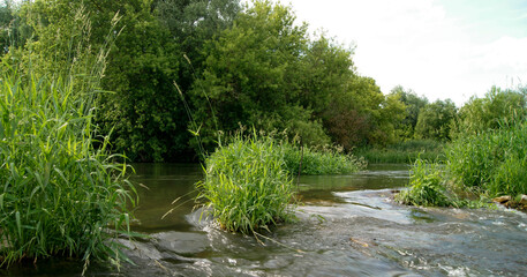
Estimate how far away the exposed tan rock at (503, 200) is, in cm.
733.2
